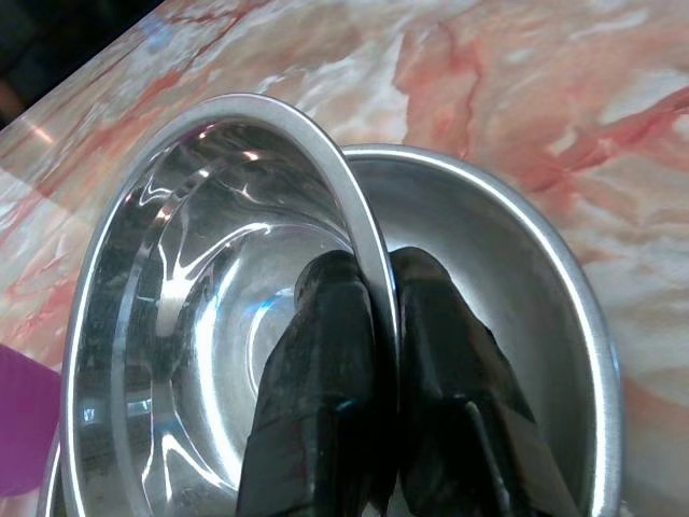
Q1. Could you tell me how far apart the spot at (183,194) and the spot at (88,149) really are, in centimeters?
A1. 40.0 cm.

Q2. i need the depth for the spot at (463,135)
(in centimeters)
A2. 20.7 cm.

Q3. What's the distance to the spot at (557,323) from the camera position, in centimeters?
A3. 11.7 cm.

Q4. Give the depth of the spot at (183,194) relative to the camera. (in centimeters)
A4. 15.1 cm.

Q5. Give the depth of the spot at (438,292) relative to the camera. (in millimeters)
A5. 72 mm.

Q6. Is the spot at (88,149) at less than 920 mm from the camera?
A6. Yes.

